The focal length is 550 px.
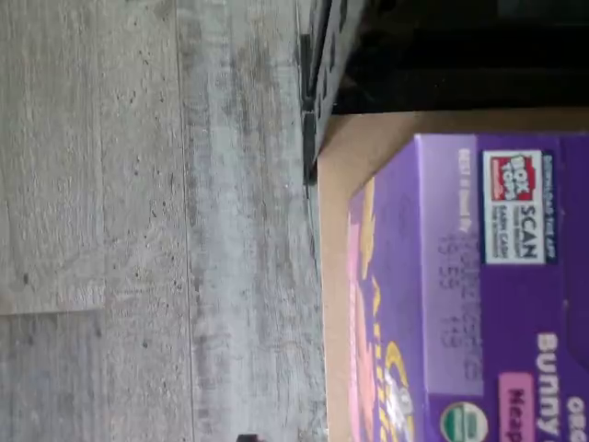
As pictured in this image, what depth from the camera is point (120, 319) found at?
38.5cm

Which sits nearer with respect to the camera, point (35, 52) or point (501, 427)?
point (501, 427)

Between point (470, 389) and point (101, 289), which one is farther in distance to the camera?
point (101, 289)

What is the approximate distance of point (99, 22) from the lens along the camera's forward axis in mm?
397

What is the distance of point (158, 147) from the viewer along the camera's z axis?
394 millimetres

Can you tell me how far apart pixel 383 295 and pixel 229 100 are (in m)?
0.267

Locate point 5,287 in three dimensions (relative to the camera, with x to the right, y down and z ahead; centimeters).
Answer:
(-20.3, 3.9, 38.3)

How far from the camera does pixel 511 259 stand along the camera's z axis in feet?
0.399

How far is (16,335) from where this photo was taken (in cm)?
38.1

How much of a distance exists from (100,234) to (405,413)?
0.985ft

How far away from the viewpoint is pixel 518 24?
0.264 metres

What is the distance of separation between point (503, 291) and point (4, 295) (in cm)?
36.2

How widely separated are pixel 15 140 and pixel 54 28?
0.276 feet

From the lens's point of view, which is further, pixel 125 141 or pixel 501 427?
pixel 125 141

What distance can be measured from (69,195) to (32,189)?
0.025 m

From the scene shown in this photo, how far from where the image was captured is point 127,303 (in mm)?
386

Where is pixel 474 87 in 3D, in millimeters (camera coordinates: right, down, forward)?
(87, -73, 283)

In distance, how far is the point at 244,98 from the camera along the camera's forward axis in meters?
0.399

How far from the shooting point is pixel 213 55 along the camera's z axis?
400 millimetres

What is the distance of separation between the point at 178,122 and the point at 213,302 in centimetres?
13.0

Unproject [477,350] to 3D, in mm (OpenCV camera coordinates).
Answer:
(38, 26, 121)
